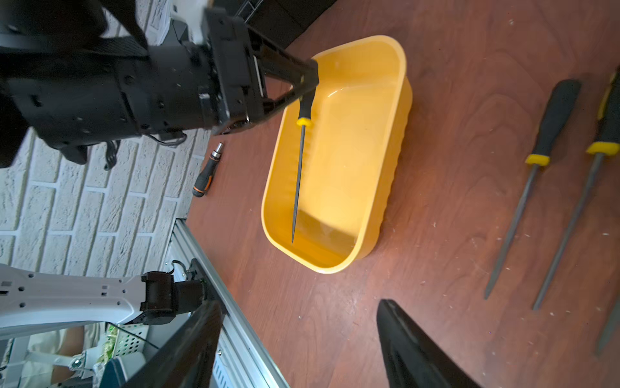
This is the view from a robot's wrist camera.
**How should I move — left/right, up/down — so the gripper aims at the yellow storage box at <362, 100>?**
For the TCP to aim directly at the yellow storage box at <362, 100>, the required in-plane correction is 83 mm right and 58 mm up.

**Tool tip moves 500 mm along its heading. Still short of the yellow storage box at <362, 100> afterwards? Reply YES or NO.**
NO

